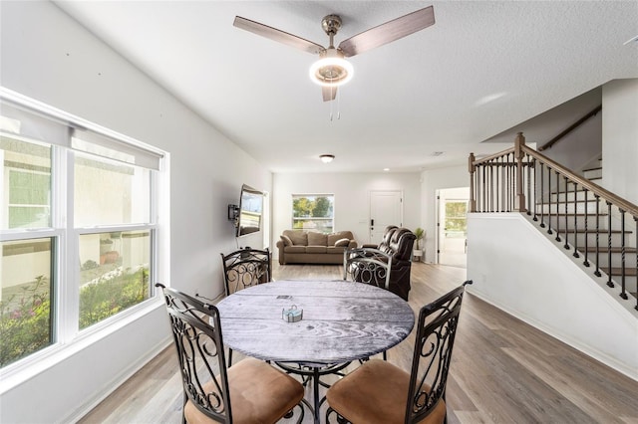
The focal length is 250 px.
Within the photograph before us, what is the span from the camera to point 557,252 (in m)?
2.75

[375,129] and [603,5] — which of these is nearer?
[603,5]

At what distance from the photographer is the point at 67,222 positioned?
1724 millimetres

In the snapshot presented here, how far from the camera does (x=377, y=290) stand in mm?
1910

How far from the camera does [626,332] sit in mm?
2137

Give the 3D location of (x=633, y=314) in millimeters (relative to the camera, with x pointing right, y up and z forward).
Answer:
(2670, -867, 2127)

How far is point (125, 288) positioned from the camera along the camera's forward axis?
2.29 meters

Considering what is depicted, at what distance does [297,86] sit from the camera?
2395mm

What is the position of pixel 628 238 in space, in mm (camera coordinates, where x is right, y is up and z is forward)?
(3685, -314, 2982)

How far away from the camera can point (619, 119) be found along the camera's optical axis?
117 inches

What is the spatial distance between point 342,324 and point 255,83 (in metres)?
2.18

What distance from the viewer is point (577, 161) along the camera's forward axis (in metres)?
4.56

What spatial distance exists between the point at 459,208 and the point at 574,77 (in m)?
5.61

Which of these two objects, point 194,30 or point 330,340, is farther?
point 194,30

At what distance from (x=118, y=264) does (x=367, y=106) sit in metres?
2.93

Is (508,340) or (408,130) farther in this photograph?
(408,130)

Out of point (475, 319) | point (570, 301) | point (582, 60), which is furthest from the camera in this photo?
point (475, 319)

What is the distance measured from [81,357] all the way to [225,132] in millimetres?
3058

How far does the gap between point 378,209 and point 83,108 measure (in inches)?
272

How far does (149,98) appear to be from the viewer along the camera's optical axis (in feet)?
7.45

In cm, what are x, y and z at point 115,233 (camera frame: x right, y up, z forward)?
(-176, -19, 216)

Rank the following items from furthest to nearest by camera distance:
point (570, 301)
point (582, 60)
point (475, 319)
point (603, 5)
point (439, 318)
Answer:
1. point (475, 319)
2. point (570, 301)
3. point (582, 60)
4. point (603, 5)
5. point (439, 318)

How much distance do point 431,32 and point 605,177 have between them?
10.8 feet
